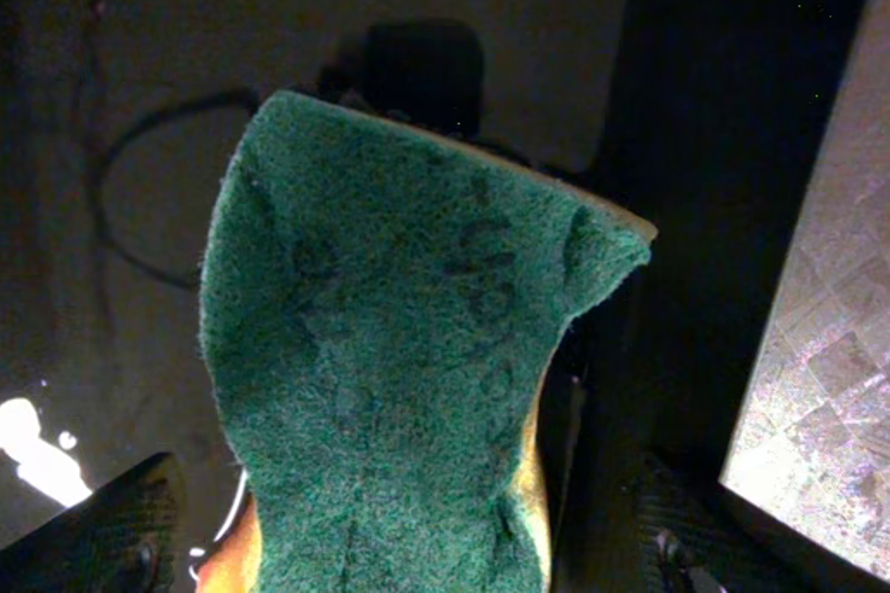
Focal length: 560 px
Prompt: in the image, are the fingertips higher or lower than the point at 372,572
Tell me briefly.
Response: In the image, the fingertips appear higher than the point at 372,572.

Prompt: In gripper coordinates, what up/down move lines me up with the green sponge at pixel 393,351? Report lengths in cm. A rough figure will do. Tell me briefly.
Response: Go 2 cm up.

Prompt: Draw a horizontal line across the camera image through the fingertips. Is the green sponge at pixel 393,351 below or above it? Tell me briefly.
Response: In the camera image, the green sponge at pixel 393,351 is above the fingertips.

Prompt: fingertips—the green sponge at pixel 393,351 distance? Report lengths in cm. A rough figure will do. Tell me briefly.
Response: 2 cm, roughly.

